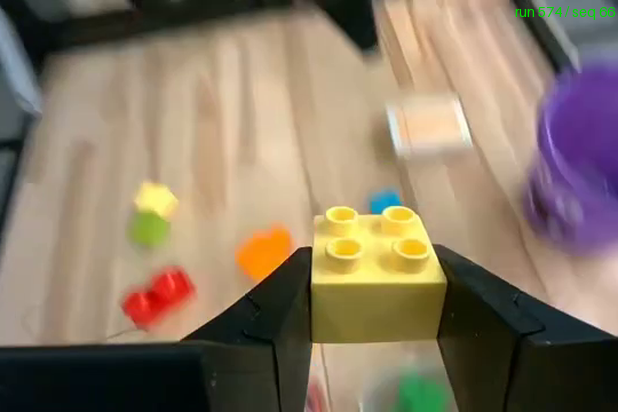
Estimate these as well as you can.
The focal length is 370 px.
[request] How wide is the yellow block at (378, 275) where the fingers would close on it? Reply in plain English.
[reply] It's about 3.2 centimetres across.
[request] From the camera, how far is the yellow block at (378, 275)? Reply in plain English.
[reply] I'd estimate 8.9 centimetres.
